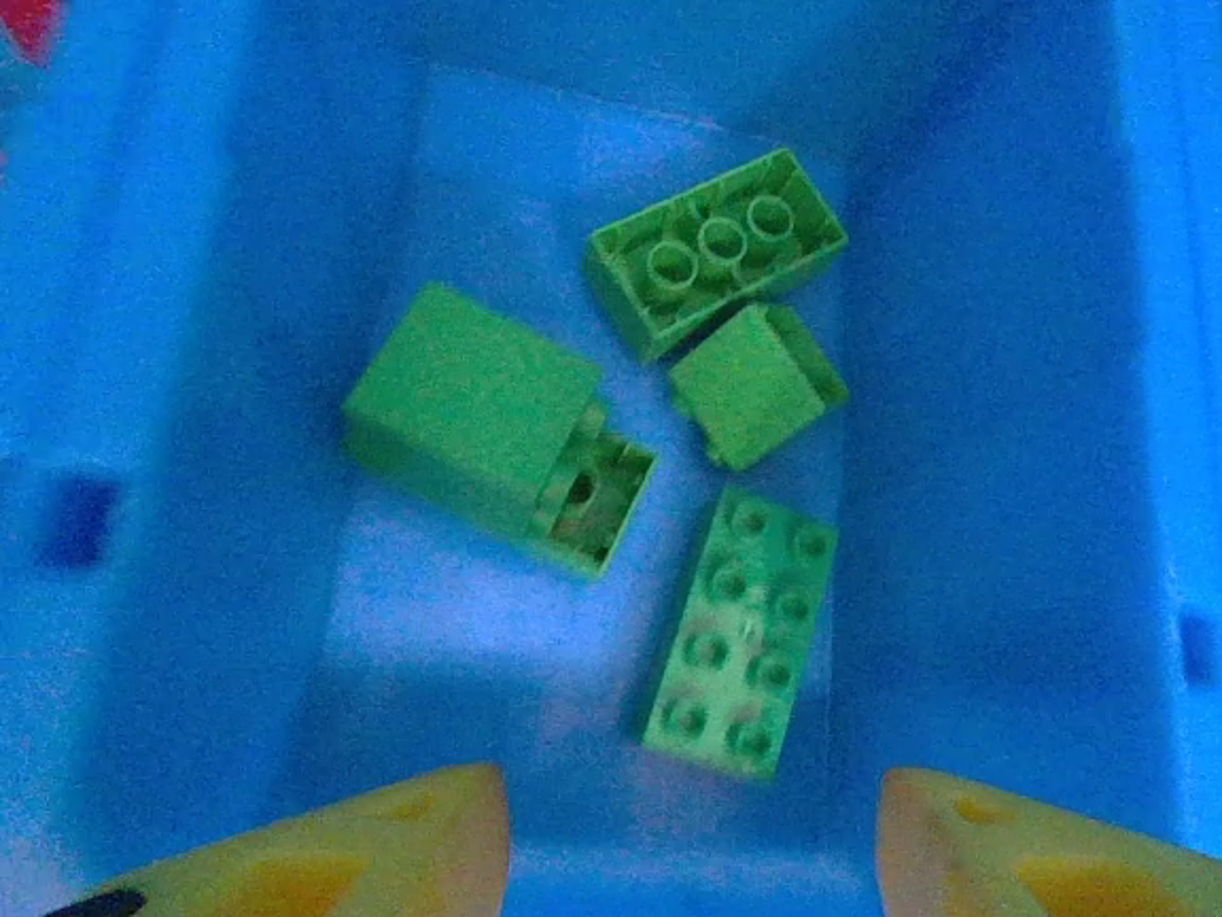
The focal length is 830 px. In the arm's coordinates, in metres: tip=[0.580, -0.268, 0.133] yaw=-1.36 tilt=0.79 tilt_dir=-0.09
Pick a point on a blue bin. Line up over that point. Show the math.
Blue bin: pixel (153, 200)
Where the gripper would land: (561, 772)
Error right in the picture ≈ -0.066 m
Error up in the picture ≈ 0.069 m
Picture right, in the arm's axes = (cos(yaw), sin(yaw)) = (cos(-1.36), sin(-1.36)) = (0.209, -0.978)
Picture up, in the arm's axes = (-sin(yaw), cos(yaw)) = (0.978, 0.209)
Move = error right × picture right + error up × picture up = -0.066 × (0.209, -0.978) + 0.069 × (0.978, 0.209) = (0.054, 0.079) m
Target = tip + move = (0.580, -0.268) + (0.054, 0.079) = (0.634, -0.189) m
Length of the move = √(0.054² + 0.079²) = 0.096 m
Lined up already (within 0.02 m)? 0.096 ≥ 0.02, so no
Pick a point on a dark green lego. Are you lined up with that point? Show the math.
Dark green lego: pixel (718, 716)
Where the gripper would land: (561, 772)
Error right in the picture ≈ 0.031 m
Error up in the picture ≈ 0.013 m
Picture right, in the arm's axes = (cos(yaw), sin(yaw)) = (cos(-1.36), sin(-1.36)) = (0.209, -0.978)
Picture up, in the arm's axes = (-sin(yaw), cos(yaw)) = (0.978, 0.209)
Move = error right × picture right + error up × picture up = 0.031 × (0.209, -0.978) + 0.013 × (0.978, 0.209) = (0.019, -0.028) m
Target = tip + move = (0.580, -0.268) + (0.019, -0.028) = (0.599, -0.296) m
Length of the move = √(0.019² + (-0.028)²) = 0.034 m
Lined up (within 0.02 m)? 0.034 ≥ 0.02, so no
